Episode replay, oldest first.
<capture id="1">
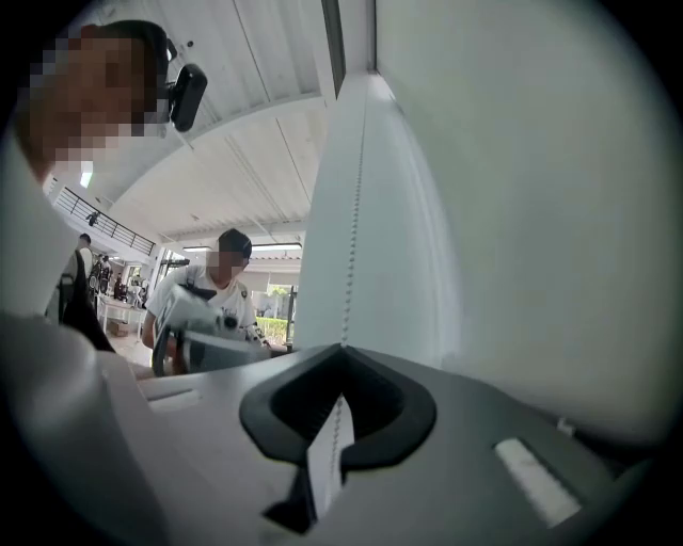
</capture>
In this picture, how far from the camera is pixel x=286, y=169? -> It's about 179 centimetres away.
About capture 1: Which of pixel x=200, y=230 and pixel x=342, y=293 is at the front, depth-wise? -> The closer one is pixel x=342, y=293.
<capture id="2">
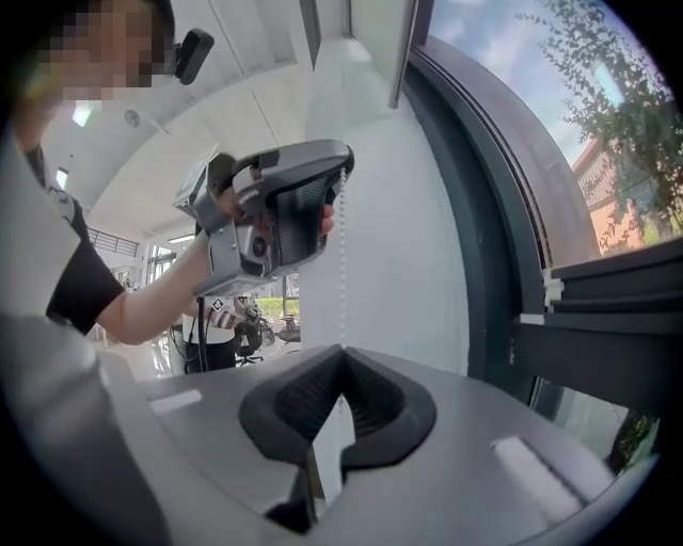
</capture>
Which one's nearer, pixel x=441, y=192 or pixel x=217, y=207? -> Pretty sure it's pixel x=217, y=207.
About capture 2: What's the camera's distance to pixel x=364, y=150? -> Somewhere near 23 centimetres.
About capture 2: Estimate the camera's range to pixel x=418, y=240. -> Estimated at 20 centimetres.
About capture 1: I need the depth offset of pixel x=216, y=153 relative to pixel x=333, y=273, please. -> Estimated 122 centimetres.
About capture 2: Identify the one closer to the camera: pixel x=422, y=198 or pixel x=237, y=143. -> Pixel x=422, y=198, by the look of it.
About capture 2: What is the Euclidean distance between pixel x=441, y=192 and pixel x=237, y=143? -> They're about 241 centimetres apart.
